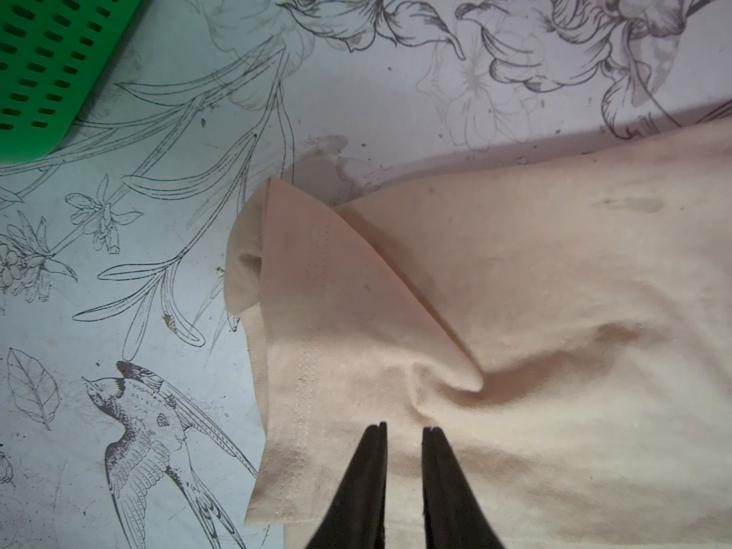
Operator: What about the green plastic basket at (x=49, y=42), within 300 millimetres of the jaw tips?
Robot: yes
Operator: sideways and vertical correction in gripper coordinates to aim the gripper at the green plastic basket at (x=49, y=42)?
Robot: 147 millimetres to the left; 109 millimetres up
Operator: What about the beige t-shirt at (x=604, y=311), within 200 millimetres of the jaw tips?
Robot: yes
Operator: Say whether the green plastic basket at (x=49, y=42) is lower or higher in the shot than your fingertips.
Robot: higher
